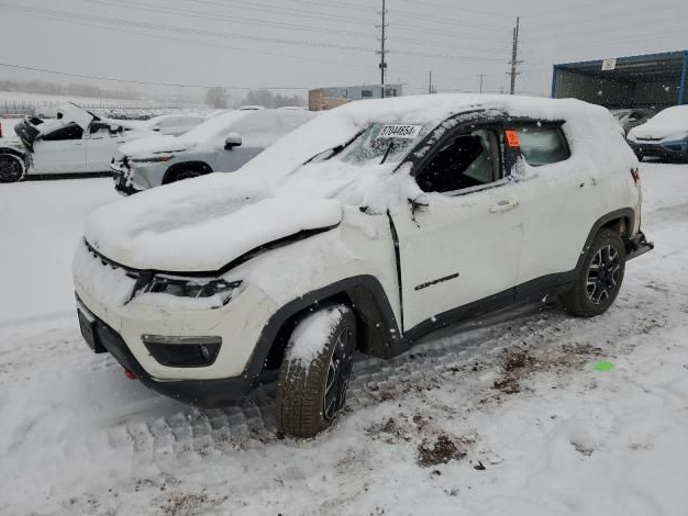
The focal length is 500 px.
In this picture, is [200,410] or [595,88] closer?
[200,410]

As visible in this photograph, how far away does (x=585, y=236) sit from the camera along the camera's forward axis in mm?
3767

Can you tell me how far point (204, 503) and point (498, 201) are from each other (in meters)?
2.33

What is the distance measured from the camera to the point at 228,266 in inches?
88.8

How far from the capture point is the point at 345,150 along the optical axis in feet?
11.1

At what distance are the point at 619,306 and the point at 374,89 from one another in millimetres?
43578

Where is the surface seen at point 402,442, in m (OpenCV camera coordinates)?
(0.30, 0.95, 2.57)

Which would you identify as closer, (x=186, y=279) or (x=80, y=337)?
(x=186, y=279)

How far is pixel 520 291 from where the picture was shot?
3.44 m

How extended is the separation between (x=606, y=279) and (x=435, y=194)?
2.05m

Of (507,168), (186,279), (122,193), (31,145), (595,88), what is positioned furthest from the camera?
(595,88)

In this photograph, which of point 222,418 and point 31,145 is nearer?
point 222,418

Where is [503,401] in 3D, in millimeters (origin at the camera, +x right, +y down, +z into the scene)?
(935, 838, 2937)

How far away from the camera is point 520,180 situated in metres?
3.32

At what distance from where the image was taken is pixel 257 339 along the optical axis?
231 centimetres

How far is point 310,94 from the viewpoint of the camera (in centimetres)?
4032

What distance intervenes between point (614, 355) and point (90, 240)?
341 cm

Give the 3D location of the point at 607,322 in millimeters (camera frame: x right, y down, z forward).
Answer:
(2118, 517, 4038)

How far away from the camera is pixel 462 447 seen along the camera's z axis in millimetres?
2531

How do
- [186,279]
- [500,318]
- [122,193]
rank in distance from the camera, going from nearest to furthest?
[186,279], [500,318], [122,193]

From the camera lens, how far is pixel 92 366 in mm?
3337

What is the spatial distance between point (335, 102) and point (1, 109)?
3427 cm

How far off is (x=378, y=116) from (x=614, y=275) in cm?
238
